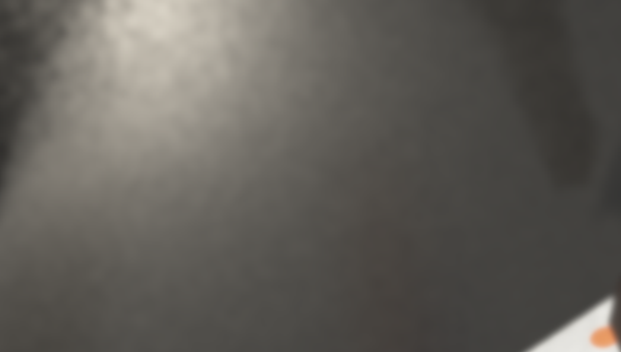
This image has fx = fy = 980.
Report the depth value at the phone @ (279,159). Answer in inches.
3.4
Point (422,94) and the phone @ (279,159): distance in inches?
0.5
Report the depth value at point (604,222). Answer in inches.
3.7
